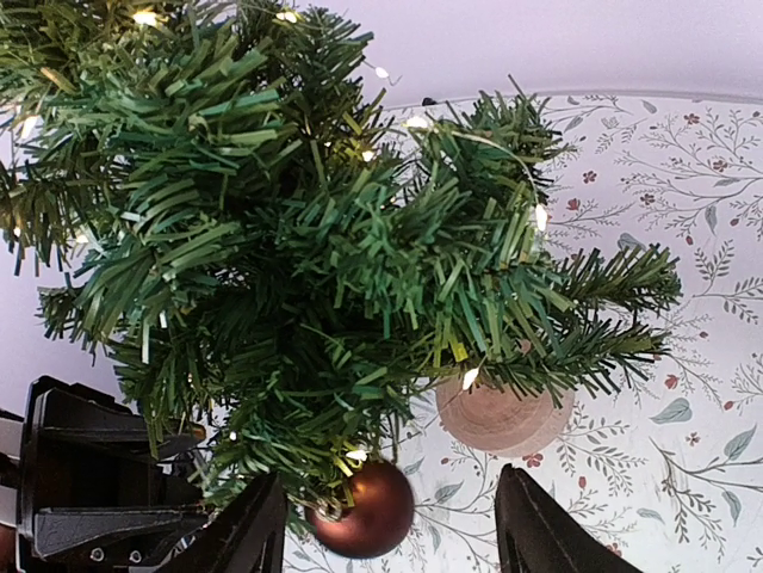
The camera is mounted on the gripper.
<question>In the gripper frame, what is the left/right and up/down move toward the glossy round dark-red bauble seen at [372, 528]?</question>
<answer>0.5 centimeters to the left, then 4.9 centimeters down</answer>
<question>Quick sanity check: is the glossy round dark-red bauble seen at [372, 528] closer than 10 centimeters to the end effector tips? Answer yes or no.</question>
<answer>yes</answer>
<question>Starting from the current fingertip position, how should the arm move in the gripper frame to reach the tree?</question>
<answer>3.0 centimeters to the left, then 4.2 centimeters up, then 4.3 centimeters forward</answer>
